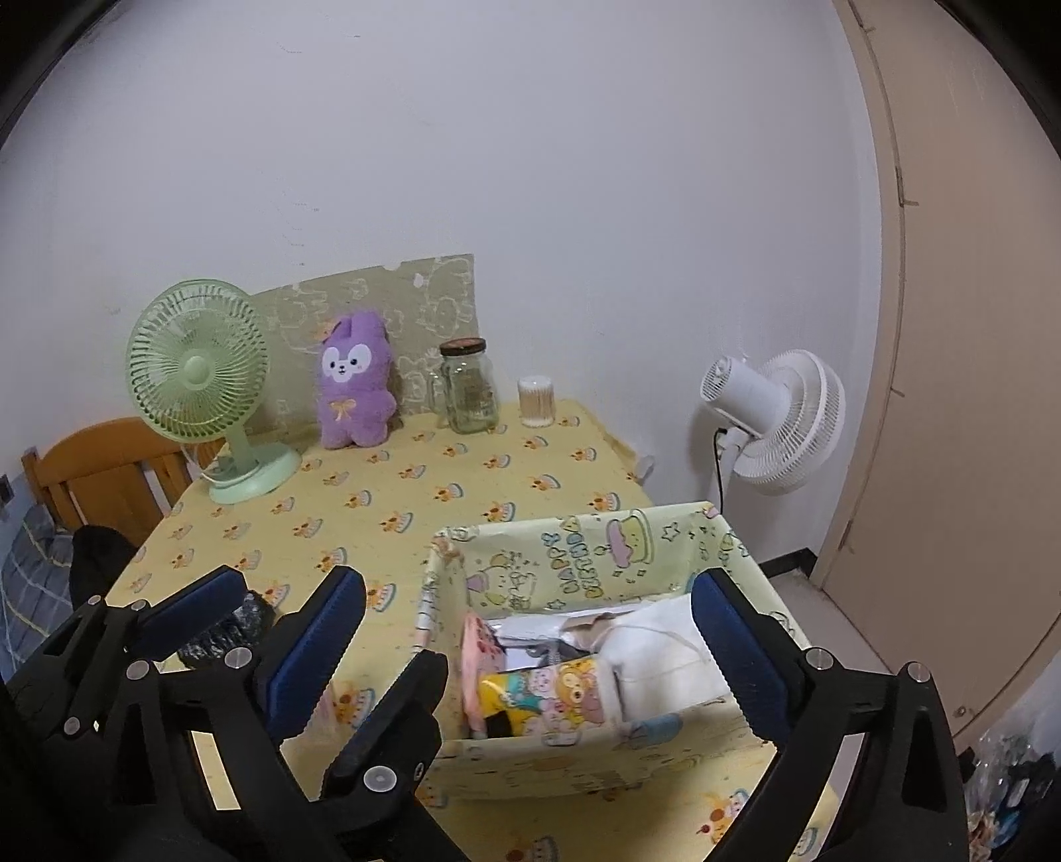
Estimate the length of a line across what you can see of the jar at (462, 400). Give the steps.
Physical span ≈ 14.6 cm
Edge pixels: (453, 340), (467, 433)
Span in pixels = √((467 − 453)² + (433 − 340)²) = 94 px
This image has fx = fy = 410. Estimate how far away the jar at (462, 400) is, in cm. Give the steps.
Distance from the camera = focal length × physical span / span in pixels = 410 × 14.6 / 94 = 63.7 cm
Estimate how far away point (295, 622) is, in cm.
7.9
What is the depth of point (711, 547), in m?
0.25
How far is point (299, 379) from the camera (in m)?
0.66
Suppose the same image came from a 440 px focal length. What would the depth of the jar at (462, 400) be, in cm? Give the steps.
Distance from the camera = focal length × physical span / span in pixels = 440 × 14.6 / 94 = 68.3 cm
